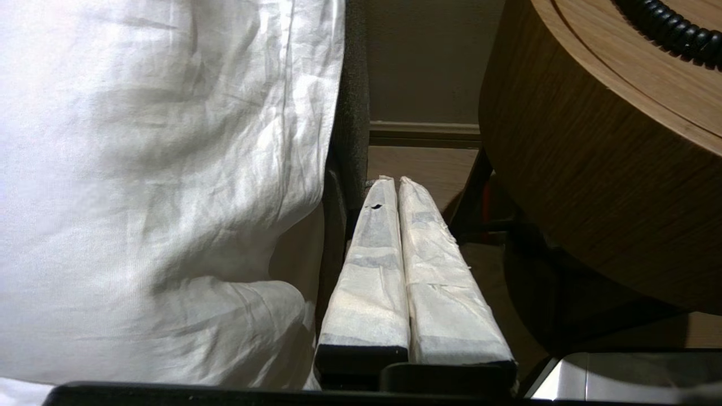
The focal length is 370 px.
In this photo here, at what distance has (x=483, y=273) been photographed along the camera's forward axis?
72.6 cm

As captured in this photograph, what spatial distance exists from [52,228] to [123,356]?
0.184 feet

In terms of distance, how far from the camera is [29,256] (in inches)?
5.15

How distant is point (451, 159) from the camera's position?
34.23 inches

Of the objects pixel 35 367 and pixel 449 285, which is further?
pixel 35 367

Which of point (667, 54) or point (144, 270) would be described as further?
point (667, 54)

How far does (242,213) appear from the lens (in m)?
0.184

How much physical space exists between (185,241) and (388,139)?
2.541 feet

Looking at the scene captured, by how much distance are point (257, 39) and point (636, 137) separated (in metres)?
0.228

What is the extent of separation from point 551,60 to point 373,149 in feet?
2.177

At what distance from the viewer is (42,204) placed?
13.2cm

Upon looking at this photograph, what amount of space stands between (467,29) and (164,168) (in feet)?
2.027

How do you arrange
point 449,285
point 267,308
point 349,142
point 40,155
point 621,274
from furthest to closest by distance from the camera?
1. point 349,142
2. point 621,274
3. point 267,308
4. point 40,155
5. point 449,285

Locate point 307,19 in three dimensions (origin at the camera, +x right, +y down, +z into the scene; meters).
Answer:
(-0.035, -0.120, 0.234)

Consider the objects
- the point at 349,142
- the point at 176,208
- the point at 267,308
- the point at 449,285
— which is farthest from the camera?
the point at 349,142

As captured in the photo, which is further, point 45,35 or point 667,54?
point 667,54

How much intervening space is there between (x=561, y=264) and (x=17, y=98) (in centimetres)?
75.1

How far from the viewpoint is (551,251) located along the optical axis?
69.0 cm

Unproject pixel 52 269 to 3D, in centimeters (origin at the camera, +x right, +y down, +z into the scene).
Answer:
(-11.3, 2.3, 13.3)

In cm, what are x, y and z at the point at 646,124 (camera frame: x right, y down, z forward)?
(15.6, -4.5, 20.1)

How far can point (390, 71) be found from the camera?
728 millimetres

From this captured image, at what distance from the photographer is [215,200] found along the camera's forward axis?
0.177m

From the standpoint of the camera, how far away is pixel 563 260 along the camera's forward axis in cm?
68.1
